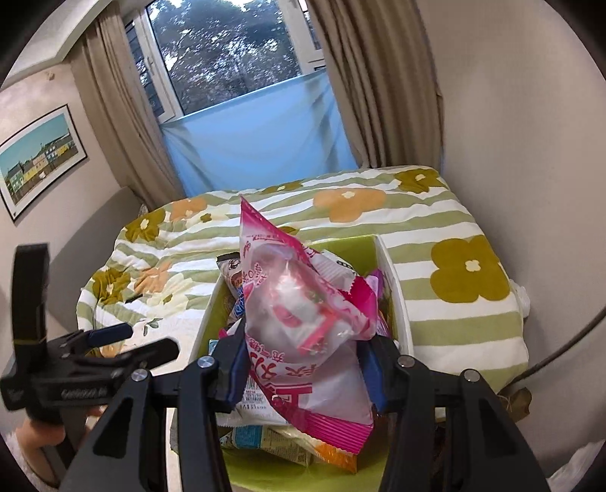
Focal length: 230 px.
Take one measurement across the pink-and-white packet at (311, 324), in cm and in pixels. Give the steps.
True size ~ 5.7 cm
Edge pixels: (245, 327), (376, 323)
Apparent size = sqrt((376 - 245)**2 + (327 - 323)**2) = 131 px
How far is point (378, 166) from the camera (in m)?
1.129
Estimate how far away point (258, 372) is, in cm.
9.6
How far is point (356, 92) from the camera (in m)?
0.871
